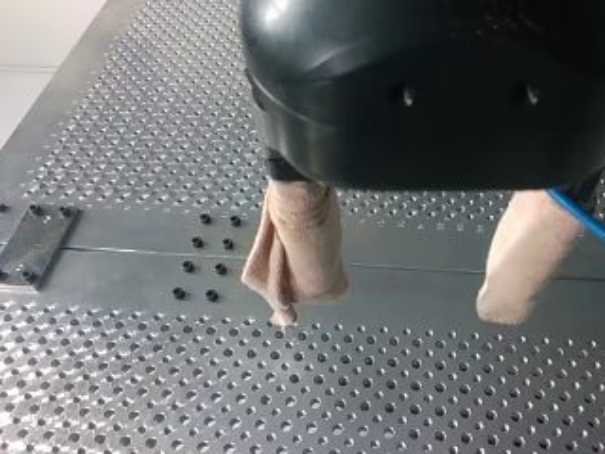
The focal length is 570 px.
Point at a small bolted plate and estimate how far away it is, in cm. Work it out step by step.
Pixel: (19, 271)
Endpoints: (9, 290), (56, 208)
Span in the image = √((56 - 9)² + (290 - 208)²) = 95 px
Actual span ≈ 9.6 cm
Depth = focal length · actual span / span in the image = 570 · 9.6 / 95 = 57.6 cm
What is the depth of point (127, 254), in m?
0.553
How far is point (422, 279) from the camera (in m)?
0.538
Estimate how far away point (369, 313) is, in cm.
51.4
